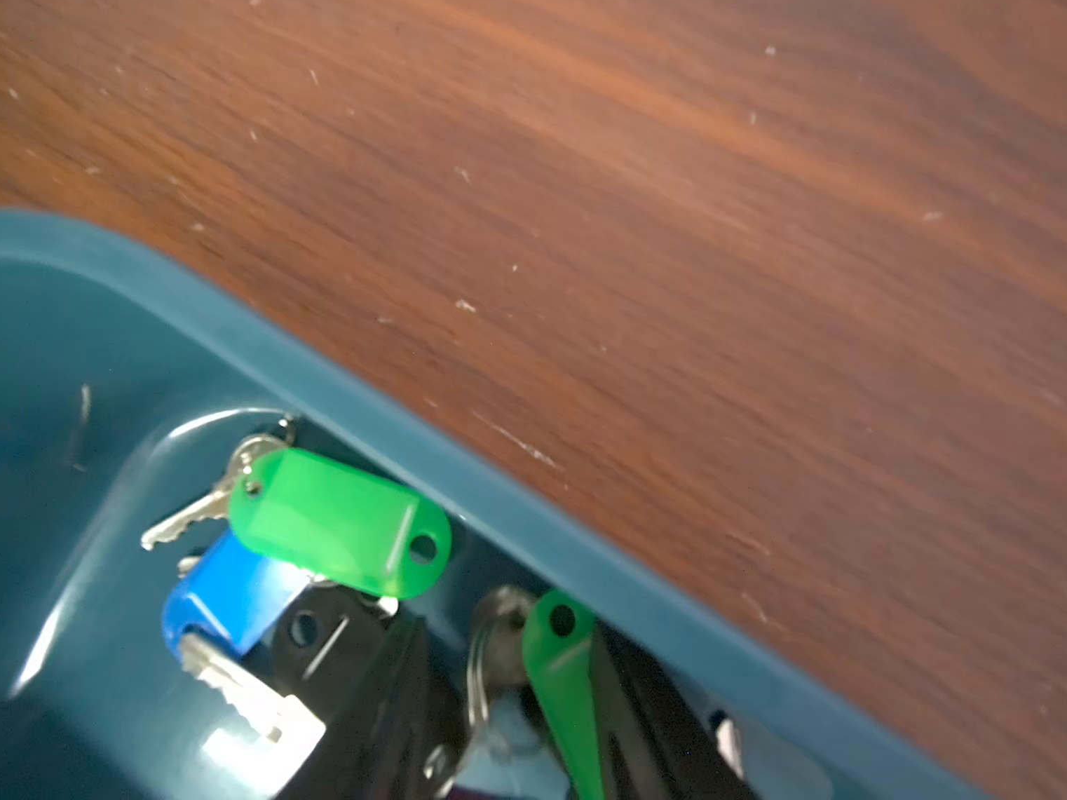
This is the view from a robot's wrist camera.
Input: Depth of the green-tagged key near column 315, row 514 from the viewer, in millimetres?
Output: The depth is 108 mm.
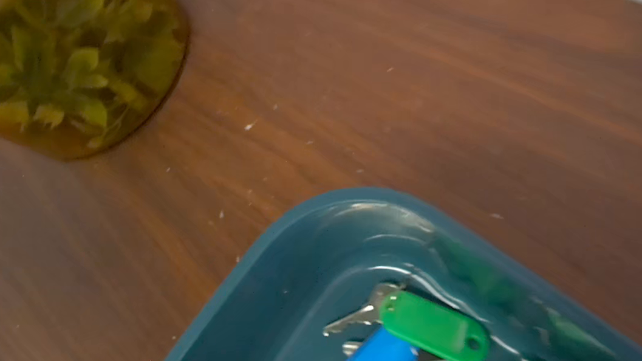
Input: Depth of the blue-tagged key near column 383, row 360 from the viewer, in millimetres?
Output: The depth is 188 mm.
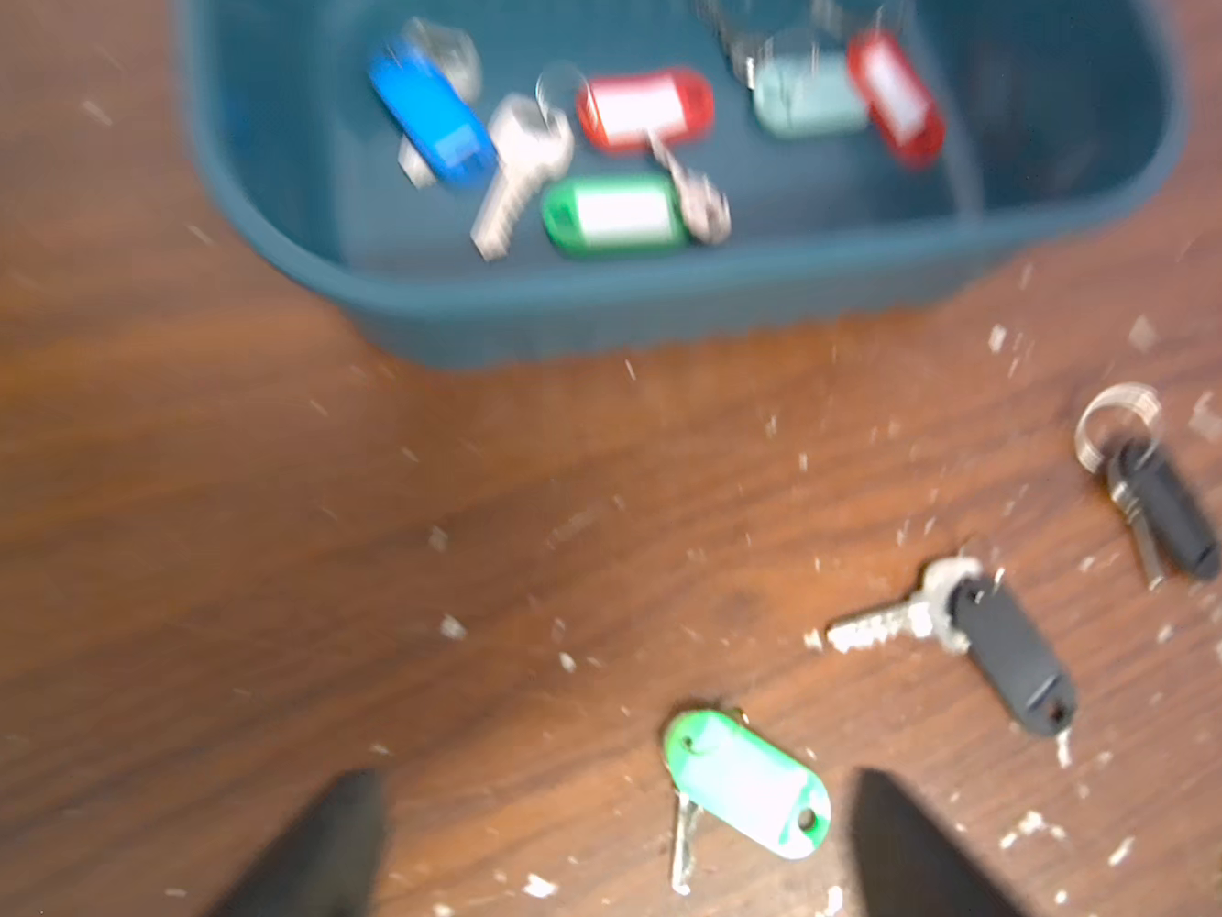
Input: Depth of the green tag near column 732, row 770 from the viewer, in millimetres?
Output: The depth is 167 mm.
